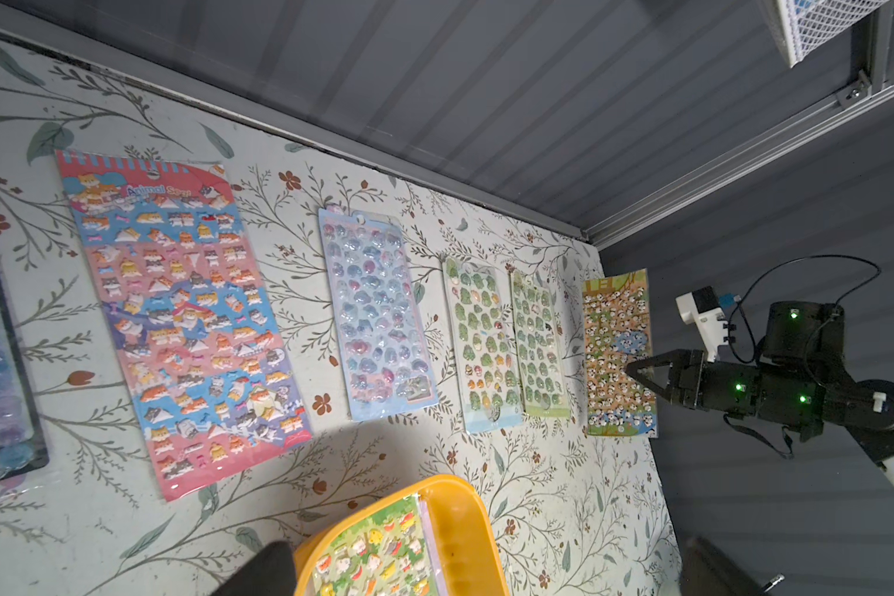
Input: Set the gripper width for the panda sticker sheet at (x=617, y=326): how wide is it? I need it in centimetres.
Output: 9.0 centimetres
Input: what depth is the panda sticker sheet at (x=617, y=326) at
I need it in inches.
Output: 22.2 inches
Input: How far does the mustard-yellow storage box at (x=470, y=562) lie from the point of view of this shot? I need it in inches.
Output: 13.1 inches
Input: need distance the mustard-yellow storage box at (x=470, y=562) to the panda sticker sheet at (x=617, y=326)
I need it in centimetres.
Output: 36.3 centimetres
